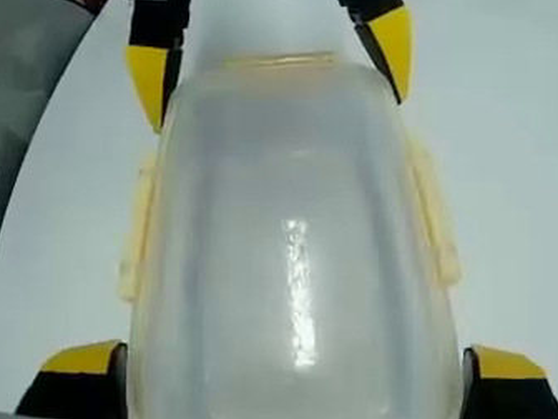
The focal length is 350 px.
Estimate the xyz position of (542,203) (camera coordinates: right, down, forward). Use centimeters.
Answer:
(18.6, 0.0, 19.7)

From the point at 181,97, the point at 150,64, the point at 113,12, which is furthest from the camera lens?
the point at 113,12

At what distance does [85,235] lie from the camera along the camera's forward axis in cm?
20.9

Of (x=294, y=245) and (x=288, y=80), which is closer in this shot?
(x=294, y=245)

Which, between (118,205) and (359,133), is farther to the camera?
(118,205)

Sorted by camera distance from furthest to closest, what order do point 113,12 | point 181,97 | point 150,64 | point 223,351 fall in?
point 113,12, point 181,97, point 150,64, point 223,351

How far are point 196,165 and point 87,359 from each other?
107mm

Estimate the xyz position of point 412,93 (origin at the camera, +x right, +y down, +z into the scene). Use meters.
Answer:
(0.106, -0.090, 0.251)

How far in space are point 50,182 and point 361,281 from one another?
9.41 inches

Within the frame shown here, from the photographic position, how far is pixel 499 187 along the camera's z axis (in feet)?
0.676

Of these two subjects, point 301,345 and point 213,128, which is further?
point 213,128

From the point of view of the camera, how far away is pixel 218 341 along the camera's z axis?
120mm

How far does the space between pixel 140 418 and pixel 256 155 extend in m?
0.129

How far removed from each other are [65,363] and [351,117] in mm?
166

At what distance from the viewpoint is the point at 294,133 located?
0.175 metres

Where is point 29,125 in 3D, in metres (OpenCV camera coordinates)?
(-0.258, -0.079, 0.284)

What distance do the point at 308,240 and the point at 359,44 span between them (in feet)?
0.727

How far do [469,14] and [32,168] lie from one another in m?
0.478

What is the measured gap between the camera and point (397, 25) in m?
0.138

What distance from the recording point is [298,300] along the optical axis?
131 millimetres

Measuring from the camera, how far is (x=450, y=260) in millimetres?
118

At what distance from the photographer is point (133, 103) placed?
26.6cm

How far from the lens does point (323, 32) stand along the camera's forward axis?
0.297m
